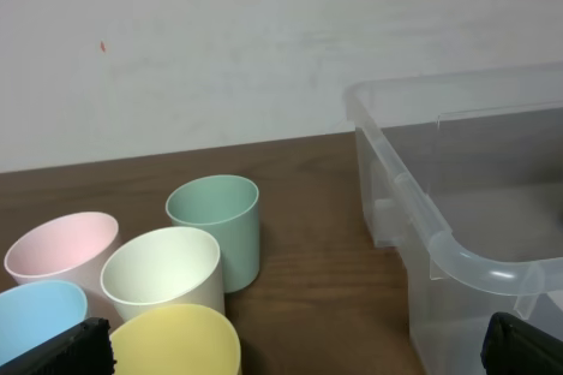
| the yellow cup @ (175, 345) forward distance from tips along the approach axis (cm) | 9.5 |
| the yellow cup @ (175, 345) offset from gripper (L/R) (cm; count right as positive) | -6.6 |
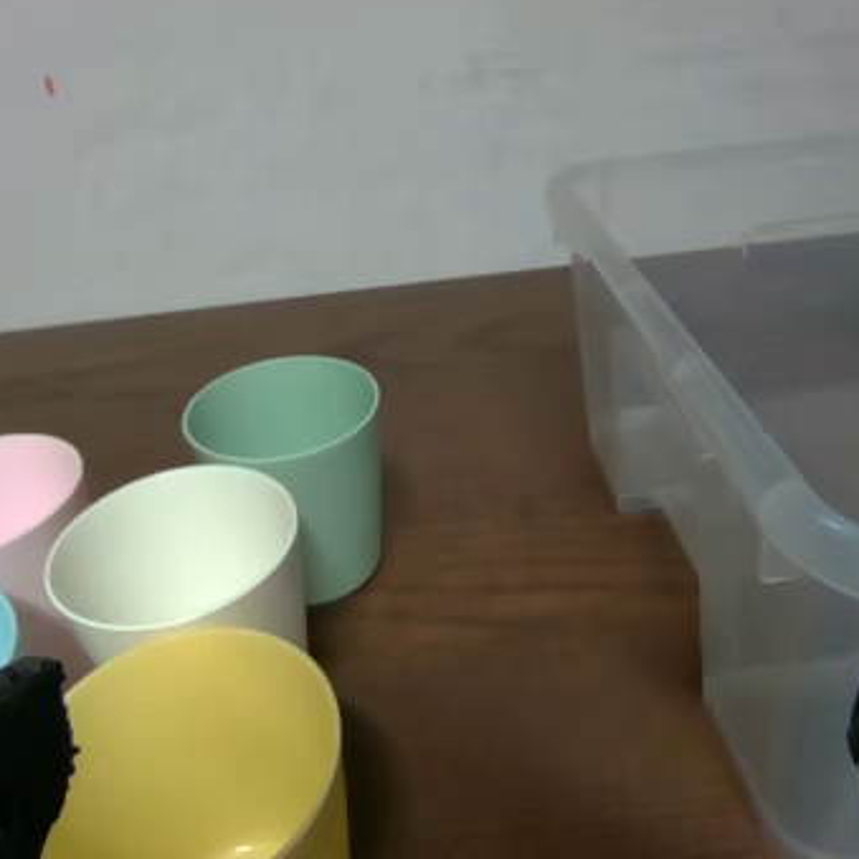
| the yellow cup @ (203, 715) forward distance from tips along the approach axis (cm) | 9.5 |
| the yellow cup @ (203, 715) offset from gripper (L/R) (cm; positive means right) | -6.6 |
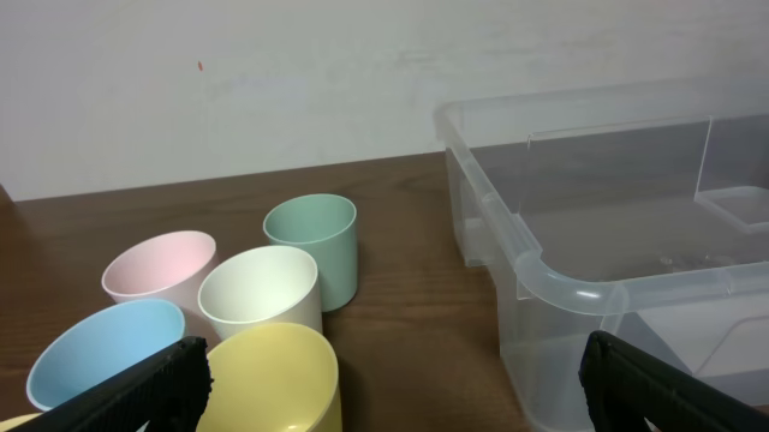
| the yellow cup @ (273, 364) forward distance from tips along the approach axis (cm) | 9.5 |
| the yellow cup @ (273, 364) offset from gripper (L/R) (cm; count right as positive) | -6.6 |
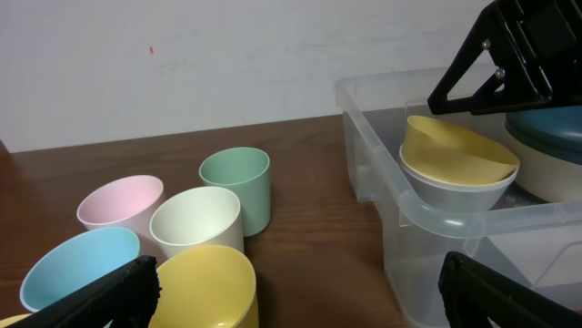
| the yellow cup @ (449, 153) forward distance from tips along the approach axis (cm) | 19.9 |
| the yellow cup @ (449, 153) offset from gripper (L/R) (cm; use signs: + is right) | +15.7 |
